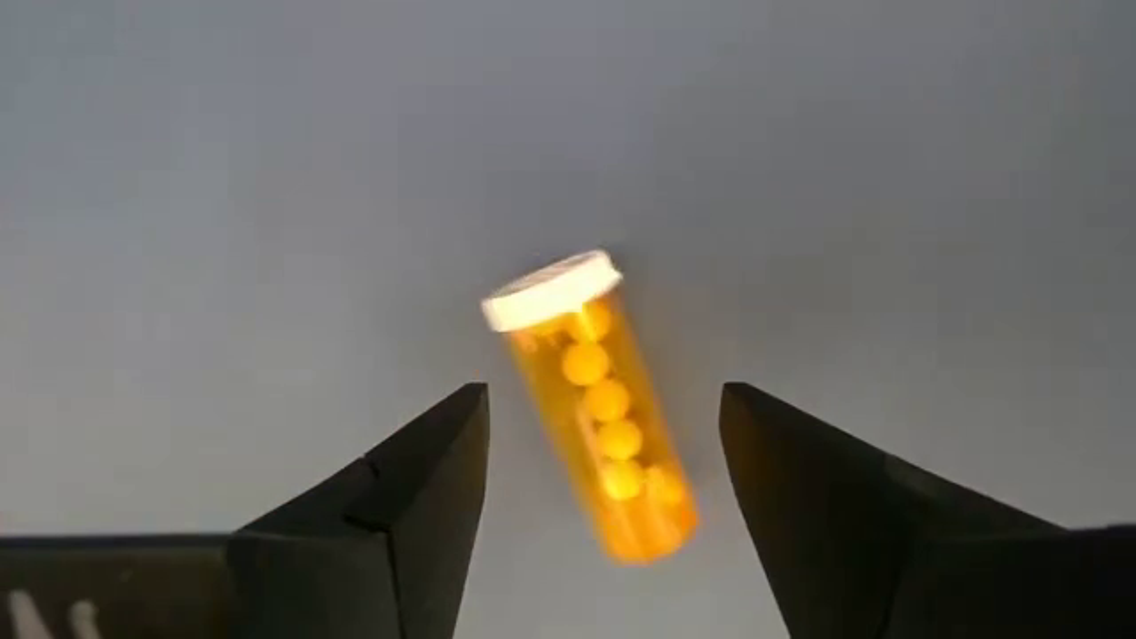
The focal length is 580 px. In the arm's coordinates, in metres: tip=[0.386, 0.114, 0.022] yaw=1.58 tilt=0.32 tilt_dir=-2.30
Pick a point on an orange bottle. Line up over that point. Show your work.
Orange bottle: pixel (595, 407)
Spot straight below the gripper: (626, 401)
Offset right in the picture ≈ -0.006 m
Offset up in the picture ≈ -0.002 m
Picture right, in the arm's axes = (cos(yaw), sin(yaw)) = (cos(1.58), sin(1.58)) = (-0.009, 1.000)
Picture up, in the arm's axes = (-sin(yaw), cos(yaw)) = (-1.000, -0.009)
Move = offset right × picture right + offset up × picture up = -0.006 × (-0.009, 1.000) + (-0.002) × (-1.000, -0.009) = (0.002, -0.006) m
New position = tip + move = (0.386, 0.114) + (0.002, -0.006) = (0.388, 0.108) m
Distance to move = √(0.002² + (-0.006)²) = 0.006 m
Lined up already (within 0.02 m)? 0.006 < 0.02, so yes
